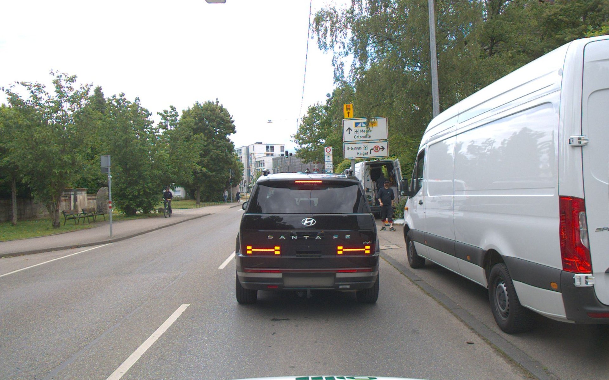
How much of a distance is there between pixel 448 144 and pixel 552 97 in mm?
2879

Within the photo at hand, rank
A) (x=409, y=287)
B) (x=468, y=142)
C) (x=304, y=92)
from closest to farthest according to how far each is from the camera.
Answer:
(x=468, y=142)
(x=409, y=287)
(x=304, y=92)

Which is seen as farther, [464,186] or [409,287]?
[409,287]

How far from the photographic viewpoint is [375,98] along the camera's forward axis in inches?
880

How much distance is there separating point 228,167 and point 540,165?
67.9 m

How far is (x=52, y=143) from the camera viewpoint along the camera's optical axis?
21741 millimetres

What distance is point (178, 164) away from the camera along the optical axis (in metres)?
35.3

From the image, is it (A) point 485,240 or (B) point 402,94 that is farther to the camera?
(B) point 402,94

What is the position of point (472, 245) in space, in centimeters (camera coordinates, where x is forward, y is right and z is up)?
(621, 197, -68)

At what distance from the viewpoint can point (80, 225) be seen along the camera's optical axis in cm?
2616

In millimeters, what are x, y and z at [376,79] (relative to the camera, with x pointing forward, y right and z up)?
(22054, 2863, 4424)

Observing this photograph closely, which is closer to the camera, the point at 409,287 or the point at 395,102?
the point at 409,287

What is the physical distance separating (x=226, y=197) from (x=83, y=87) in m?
40.4

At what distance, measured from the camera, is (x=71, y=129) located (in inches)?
835

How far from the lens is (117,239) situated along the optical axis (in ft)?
60.7

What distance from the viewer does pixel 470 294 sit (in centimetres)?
713

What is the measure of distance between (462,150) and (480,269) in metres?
1.51

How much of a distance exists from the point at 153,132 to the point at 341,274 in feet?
107

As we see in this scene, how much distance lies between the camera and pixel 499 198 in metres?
5.40

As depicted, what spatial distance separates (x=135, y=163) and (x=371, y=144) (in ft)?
53.8

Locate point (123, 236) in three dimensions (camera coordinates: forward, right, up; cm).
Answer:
(1960, -710, -181)

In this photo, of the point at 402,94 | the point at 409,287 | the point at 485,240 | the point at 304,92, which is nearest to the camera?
the point at 485,240

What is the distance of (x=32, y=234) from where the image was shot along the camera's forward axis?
790 inches
